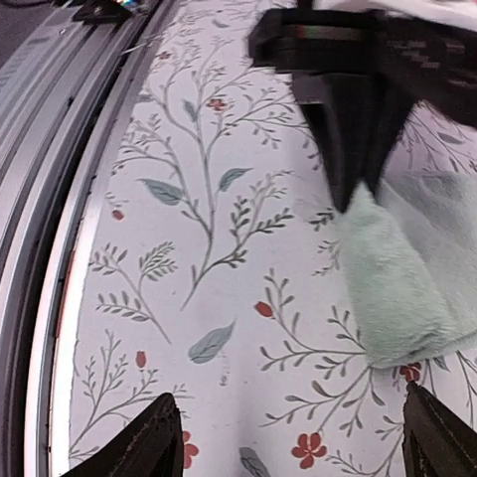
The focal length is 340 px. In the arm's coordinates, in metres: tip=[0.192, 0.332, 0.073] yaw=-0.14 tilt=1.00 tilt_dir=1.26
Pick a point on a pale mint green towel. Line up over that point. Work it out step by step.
Pale mint green towel: at (453, 263)
Spot straight below the gripper: (259, 413)
Error right in the picture ≈ 0.124 m
Error up in the picture ≈ 0.084 m
Picture right, in the arm's axes = (cos(yaw), sin(yaw)) = (cos(-0.14), sin(-0.14)) = (0.990, -0.140)
Picture up, in the arm's axes = (-sin(yaw), cos(yaw)) = (0.140, 0.990)
Move = error right × picture right + error up × picture up = 0.124 × (0.990, -0.140) + 0.084 × (0.140, 0.990) = (0.135, 0.066) m
Goal = tip + move = (0.192, 0.332) + (0.135, 0.066) = (0.327, 0.398) m
Length of the move = √(0.135² + 0.066²) = 0.150 m
Lined up to begin with (within 0.02 m)? 0.150 ≥ 0.02, so no
